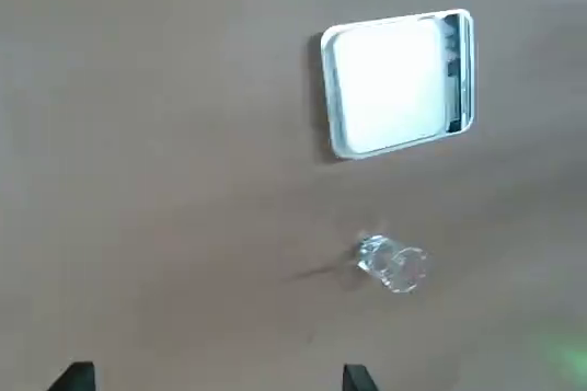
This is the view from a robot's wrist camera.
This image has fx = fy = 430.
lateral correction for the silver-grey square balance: 0.180 m to the right
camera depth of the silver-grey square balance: 0.485 m
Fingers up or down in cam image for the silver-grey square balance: Up
